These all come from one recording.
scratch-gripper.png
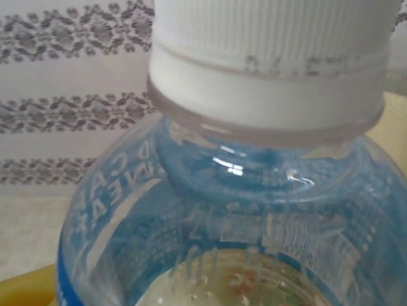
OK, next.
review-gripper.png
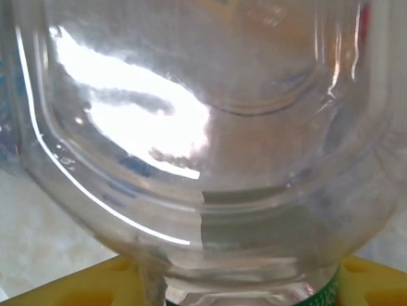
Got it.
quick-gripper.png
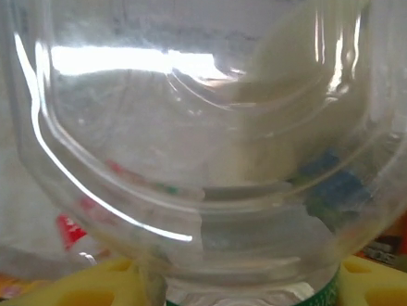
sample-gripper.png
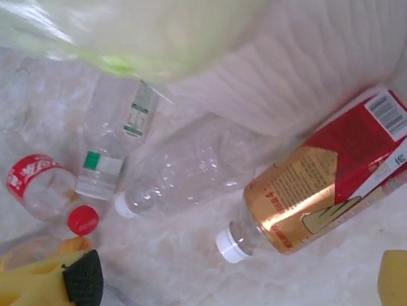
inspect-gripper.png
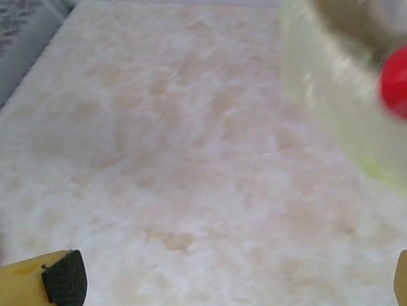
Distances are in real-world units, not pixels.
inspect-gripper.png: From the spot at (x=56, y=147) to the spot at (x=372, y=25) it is 601mm.
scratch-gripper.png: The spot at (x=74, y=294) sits 74mm from the camera.
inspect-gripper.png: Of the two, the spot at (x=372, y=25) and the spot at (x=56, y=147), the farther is the spot at (x=56, y=147).
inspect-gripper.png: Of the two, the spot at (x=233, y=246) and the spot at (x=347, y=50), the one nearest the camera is the spot at (x=347, y=50).
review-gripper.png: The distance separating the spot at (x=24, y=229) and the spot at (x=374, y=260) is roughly 271mm.
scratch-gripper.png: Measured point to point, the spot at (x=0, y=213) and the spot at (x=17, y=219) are 50mm apart.
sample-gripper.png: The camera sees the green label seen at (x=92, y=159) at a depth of 407mm.
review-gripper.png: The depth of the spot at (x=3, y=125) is 252mm.
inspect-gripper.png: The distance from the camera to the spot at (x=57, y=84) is 754mm.
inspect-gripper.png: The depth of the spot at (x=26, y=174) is 669mm.
